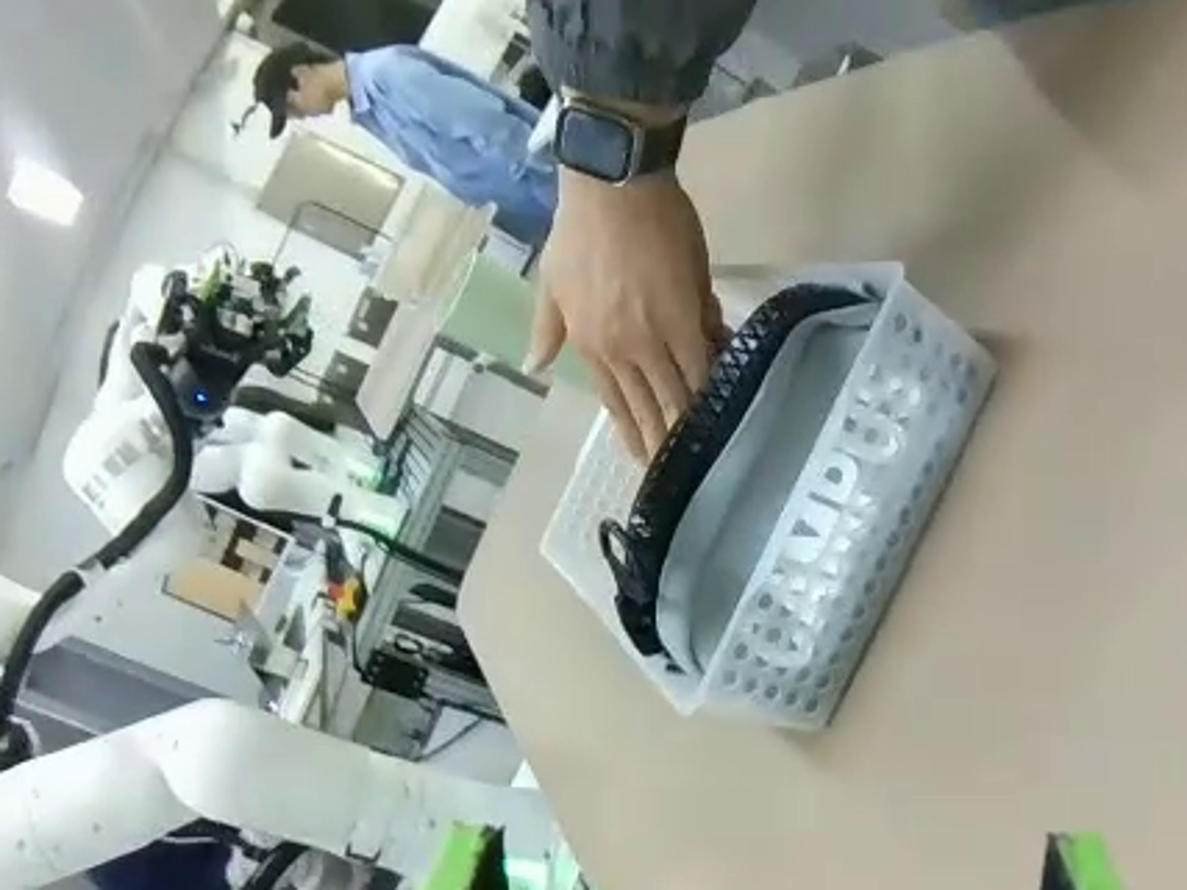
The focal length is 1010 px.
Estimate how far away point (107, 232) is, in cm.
429.2
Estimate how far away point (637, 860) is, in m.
0.553
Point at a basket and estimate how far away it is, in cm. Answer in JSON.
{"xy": [915, 387], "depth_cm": 42.9}
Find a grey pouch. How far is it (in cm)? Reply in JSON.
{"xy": [713, 499], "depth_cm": 45.4}
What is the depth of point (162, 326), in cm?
85.9
